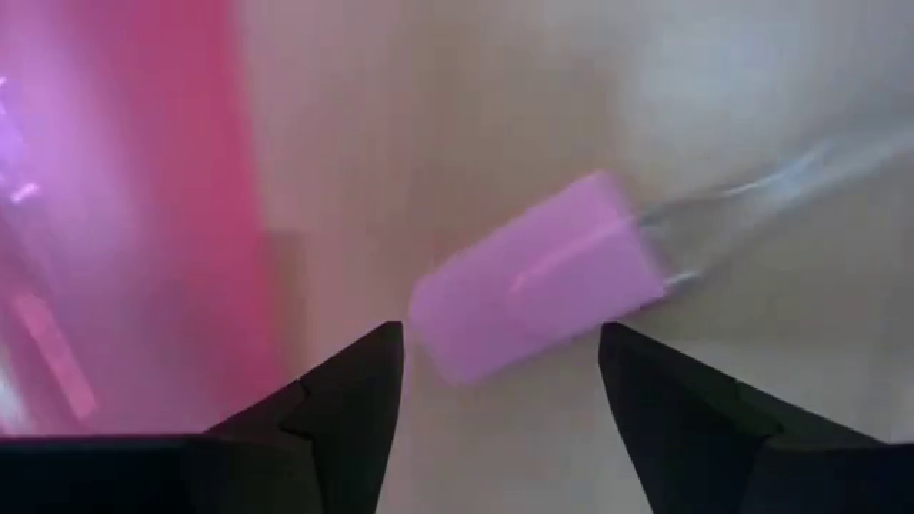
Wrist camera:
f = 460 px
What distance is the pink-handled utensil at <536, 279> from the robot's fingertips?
Around 1.7 centimeters, I'd say.
